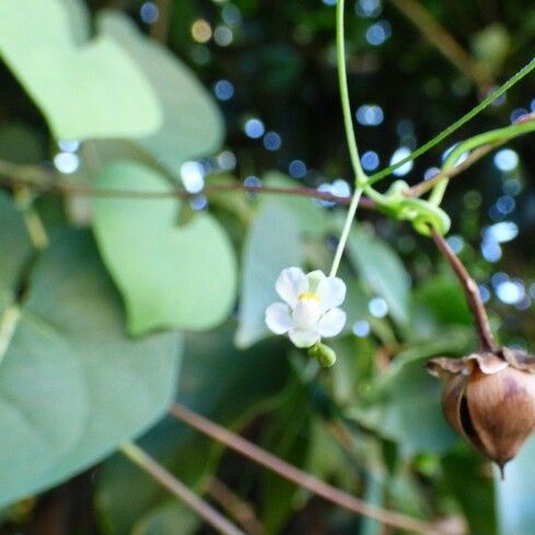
Query: Please tell me the depth of the brown seed capsule @ [493, 398] as seen from the camera. Give it in m. Roughly is fine.
Result: Estimated at 0.12 m.
Query: Depth estimate for the woody stem @ [468, 294], please. Give it in m. Roughly is fine.
Result: 0.12 m from the camera.
Query: Distance, the brown seed capsule @ [493, 398] to the thin brown branch @ [304, 476]? Give it in m. Roughly is fine.
Result: It comes to 0.09 m.
Query: Camera-to-white flower @ [307, 306] range? Give it in m. Roughly is fine.
Result: Somewhere near 0.11 m.
Query: Can you tell me which is farther away, the thin brown branch @ [304, 476] or point [99, 371]?
Result: It would be the thin brown branch @ [304, 476].
